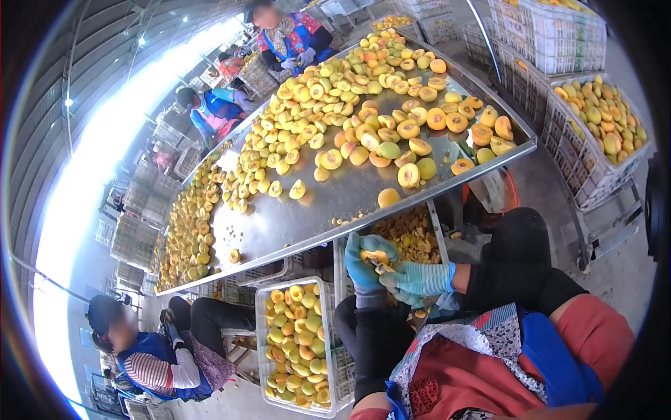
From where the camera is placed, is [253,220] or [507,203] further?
[253,220]

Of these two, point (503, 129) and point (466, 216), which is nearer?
point (503, 129)

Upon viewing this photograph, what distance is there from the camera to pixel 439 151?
0.525m

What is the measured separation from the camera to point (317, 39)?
3.741 ft

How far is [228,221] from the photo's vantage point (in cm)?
91.8

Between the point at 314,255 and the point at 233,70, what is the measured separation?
3522mm

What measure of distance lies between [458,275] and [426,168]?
0.937 feet

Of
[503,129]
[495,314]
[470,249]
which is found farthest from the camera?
[470,249]

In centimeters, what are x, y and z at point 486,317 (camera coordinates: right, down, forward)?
(23.8, 17.4, 24.3)

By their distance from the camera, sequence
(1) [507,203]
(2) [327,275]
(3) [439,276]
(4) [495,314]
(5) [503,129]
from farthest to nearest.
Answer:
(2) [327,275] > (1) [507,203] > (5) [503,129] > (3) [439,276] > (4) [495,314]

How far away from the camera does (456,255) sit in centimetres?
72.6

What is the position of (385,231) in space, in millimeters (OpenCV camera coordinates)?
(198, 96, 818)

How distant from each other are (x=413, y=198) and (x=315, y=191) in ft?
1.152

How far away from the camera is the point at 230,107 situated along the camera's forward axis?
1.605 meters

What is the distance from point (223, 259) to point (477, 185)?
1.052m

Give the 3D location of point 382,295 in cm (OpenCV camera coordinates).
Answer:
(9.1, 17.1, 38.7)

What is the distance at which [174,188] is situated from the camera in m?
1.946

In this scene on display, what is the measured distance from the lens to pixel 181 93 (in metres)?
1.519

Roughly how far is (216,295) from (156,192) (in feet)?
4.682

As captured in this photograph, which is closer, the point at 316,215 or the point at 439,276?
the point at 439,276

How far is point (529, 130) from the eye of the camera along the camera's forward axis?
1.086ft

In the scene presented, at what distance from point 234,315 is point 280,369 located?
0.382m

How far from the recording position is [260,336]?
0.732m
